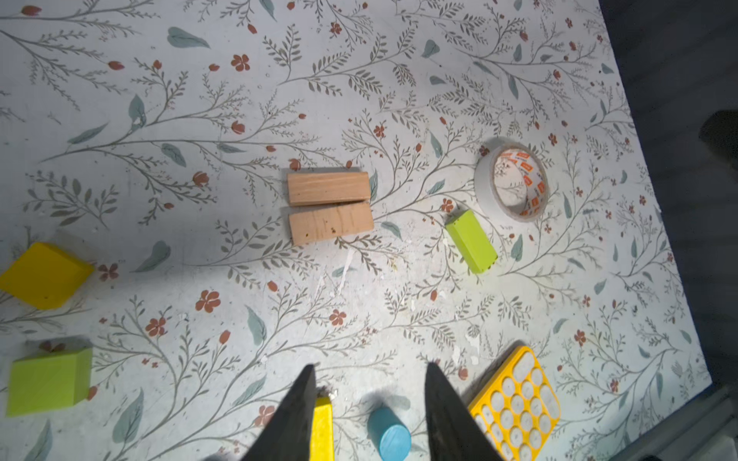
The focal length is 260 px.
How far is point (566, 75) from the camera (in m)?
0.399
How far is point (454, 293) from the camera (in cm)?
27.9
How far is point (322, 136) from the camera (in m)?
0.257
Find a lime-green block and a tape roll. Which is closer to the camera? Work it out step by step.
Lime-green block: at (467, 234), depth ≈ 27.7 cm
Tape roll: at (511, 183), depth ≈ 32.9 cm
Comparison: 27.7 < 32.9
Closer: lime-green block
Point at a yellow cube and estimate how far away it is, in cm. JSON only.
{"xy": [65, 271], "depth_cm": 16.9}
